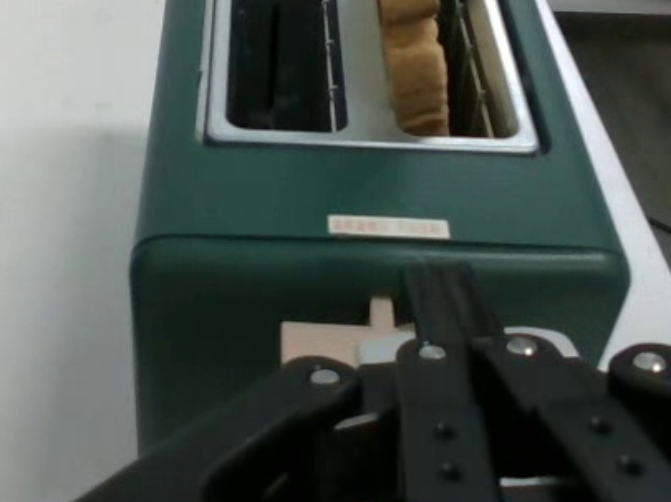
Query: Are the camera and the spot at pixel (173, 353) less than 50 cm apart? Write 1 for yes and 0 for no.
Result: 1
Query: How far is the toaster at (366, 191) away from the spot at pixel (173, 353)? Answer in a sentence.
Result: The direct distance between the toaster at (366, 191) and the spot at pixel (173, 353) works out to 6.7 cm.
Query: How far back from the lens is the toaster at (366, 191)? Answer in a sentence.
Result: The toaster at (366, 191) lies at roughly 26.6 cm from the camera.
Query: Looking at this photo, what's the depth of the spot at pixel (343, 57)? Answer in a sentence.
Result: The spot at pixel (343, 57) has a depth from the camera of 31.0 cm.
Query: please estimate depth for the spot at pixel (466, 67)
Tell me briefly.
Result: The spot at pixel (466, 67) sits 34.0 cm from the camera.
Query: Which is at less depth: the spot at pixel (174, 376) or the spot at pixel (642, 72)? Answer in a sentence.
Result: Between the spot at pixel (174, 376) and the spot at pixel (642, 72), the one closer to the camera is the spot at pixel (174, 376).
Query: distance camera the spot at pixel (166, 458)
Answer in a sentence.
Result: From the look of it, the spot at pixel (166, 458) is 12.6 cm from the camera.
